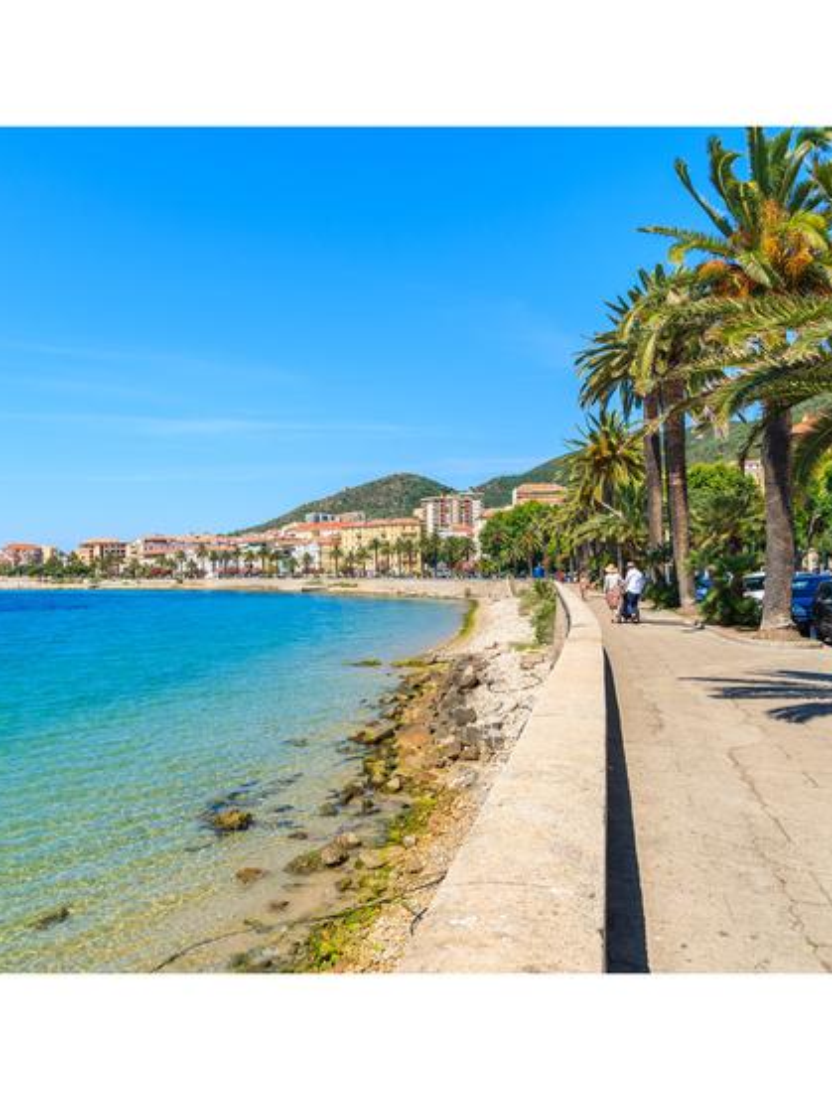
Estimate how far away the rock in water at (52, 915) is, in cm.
797.3
